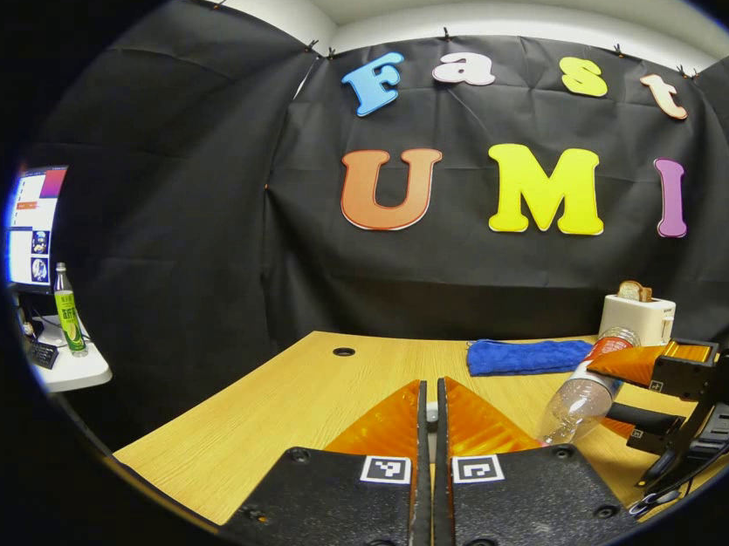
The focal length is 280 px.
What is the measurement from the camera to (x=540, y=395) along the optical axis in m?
0.35

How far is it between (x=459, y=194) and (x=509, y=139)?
0.24 metres

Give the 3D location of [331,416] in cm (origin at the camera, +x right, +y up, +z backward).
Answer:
(-6.2, -23.2, -34.9)

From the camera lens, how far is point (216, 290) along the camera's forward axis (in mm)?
694

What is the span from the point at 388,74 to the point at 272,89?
0.43 metres

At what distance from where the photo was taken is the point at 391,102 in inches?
29.67

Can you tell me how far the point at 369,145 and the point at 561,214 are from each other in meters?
0.61

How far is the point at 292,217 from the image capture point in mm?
799

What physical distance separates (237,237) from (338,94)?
2.205 ft

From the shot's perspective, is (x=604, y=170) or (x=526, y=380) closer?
(x=526, y=380)

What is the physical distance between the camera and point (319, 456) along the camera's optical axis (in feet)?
0.24

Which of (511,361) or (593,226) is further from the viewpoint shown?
(593,226)

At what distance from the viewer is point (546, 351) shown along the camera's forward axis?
48.4cm

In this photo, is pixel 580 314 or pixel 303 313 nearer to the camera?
pixel 580 314

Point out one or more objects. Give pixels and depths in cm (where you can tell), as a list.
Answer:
- folded blue towel (525, 355): 48.5 cm
- light wooden counter (288, 400): 38.5 cm
- clear plastic water bottle (581, 396)

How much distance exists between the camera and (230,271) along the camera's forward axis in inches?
28.66

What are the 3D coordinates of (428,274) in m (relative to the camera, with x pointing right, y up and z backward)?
(0.159, -0.004, -0.680)

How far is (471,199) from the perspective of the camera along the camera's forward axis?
2.156ft
